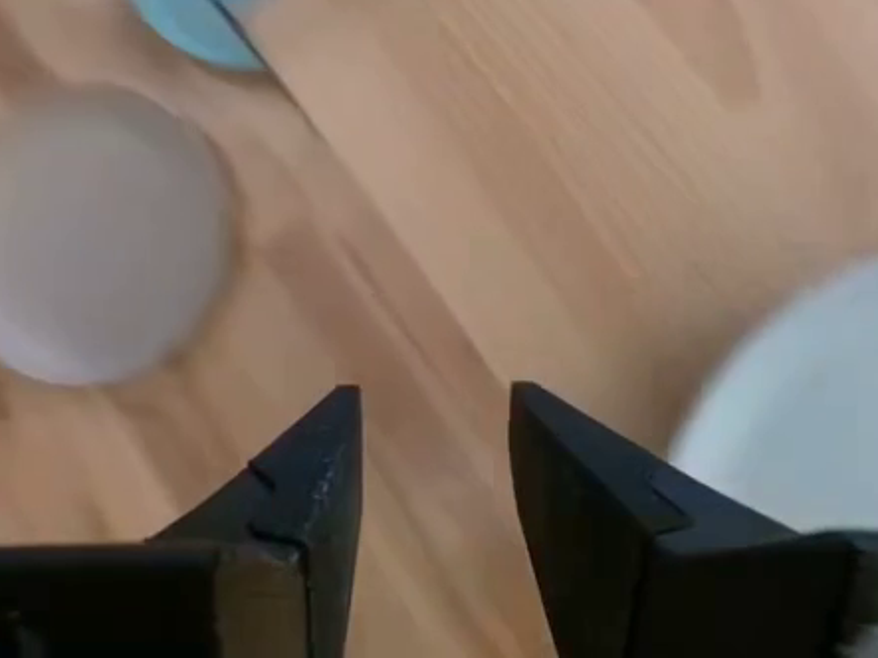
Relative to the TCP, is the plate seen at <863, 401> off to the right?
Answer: Yes
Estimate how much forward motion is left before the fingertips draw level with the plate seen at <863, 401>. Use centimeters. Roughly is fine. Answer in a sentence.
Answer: Along where the gripper points, the separation between its tips and the plate seen at <863, 401> is 8 centimetres.
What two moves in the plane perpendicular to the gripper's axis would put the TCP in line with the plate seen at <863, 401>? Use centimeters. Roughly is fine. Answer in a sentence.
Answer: To line the gripper up with the plate seen at <863, 401> in its own frame, it should move 14 centimetres to the right and 4 centimetres down.
